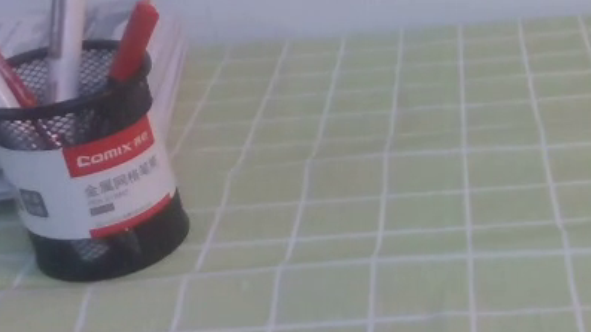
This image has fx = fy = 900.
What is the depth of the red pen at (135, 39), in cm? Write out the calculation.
Real size ~ 4.6 cm
Edge pixels: (120, 82), (150, 1)
Size in the image = sqrt((150 - 120)**2 + (82 - 1)**2) = 86 px
Depth = focal length * real size / size in the image = 900 * 4.6 / 86 = 48.1 cm
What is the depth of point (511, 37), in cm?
72.0
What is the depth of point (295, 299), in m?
0.441
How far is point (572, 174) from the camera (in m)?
0.521
